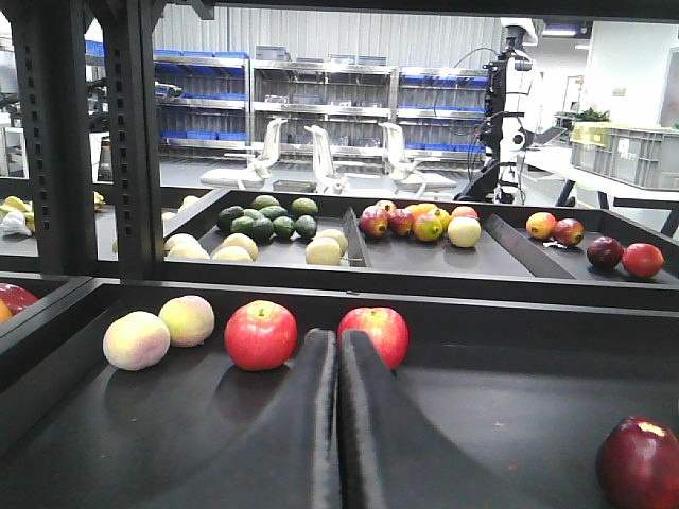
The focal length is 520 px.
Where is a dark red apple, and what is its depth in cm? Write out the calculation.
Position in the image: (605, 251)
Endpoints: (593, 265), (617, 241)
Span in the image = √((617 - 593)² + (265 - 241)²) = 34 px
True span ≈ 7.4 cm
Distance = focal length × true span / span in the image = 520 × 7.4 / 34 = 113.2 cm
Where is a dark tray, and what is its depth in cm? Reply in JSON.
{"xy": [510, 267], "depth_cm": 121.3}
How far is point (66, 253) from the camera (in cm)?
86.6
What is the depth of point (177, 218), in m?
1.229
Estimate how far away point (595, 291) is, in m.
0.902
